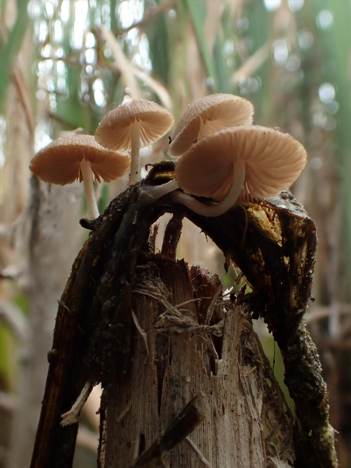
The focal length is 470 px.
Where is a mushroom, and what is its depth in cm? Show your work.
Position in the image: (237, 167)
Edge pixels: (168, 182), (304, 149)
Apparent span = √((304 − 168)² + (182 − 149)²) = 140 px
Real span ≈ 1.3 cm
Depth = focal length × real span / apparent span = 470 × 1.3 / 140 = 4.4 cm
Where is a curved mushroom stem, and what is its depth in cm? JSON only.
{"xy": [223, 202], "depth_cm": 4.3}
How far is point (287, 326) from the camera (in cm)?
4.5
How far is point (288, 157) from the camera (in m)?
0.04
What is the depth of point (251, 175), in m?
0.04
